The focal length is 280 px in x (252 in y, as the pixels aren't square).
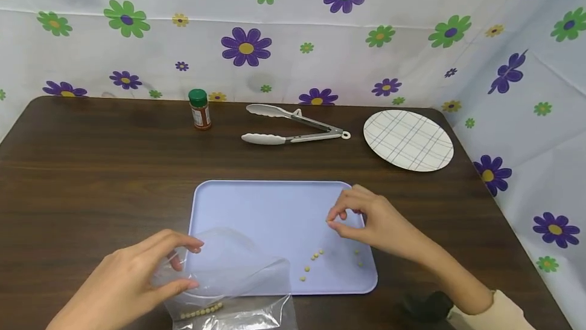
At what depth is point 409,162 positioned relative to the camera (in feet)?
2.076

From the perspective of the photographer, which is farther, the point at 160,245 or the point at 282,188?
the point at 282,188

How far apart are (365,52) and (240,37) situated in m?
0.254

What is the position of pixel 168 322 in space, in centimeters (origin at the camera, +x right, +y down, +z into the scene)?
(-17.8, 24.9, 38.2)

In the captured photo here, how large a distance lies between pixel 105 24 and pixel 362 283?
2.194 feet

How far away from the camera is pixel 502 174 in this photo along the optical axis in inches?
24.26

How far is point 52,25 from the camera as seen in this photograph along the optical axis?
455 mm

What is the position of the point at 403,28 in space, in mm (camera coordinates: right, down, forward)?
(204, -283, 550)

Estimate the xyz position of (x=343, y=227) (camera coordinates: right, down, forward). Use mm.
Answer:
(63, 88, 362)

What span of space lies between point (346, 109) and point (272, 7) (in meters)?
0.321

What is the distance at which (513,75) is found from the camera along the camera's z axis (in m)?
0.583

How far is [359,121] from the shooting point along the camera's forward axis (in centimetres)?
68.8

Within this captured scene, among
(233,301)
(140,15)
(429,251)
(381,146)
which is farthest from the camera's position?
(381,146)

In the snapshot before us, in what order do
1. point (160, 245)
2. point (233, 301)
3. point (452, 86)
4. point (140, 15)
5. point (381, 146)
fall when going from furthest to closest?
point (452, 86), point (381, 146), point (140, 15), point (233, 301), point (160, 245)

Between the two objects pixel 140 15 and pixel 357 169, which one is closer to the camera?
pixel 140 15

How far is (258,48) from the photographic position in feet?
1.792

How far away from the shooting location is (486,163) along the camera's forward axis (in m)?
0.652

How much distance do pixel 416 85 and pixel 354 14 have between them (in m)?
0.268

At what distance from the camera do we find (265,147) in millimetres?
606

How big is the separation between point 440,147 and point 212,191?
51.6 centimetres

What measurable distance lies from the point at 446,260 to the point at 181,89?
60.4 centimetres

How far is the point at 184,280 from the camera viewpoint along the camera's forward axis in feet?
0.929

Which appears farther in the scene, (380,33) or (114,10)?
(380,33)
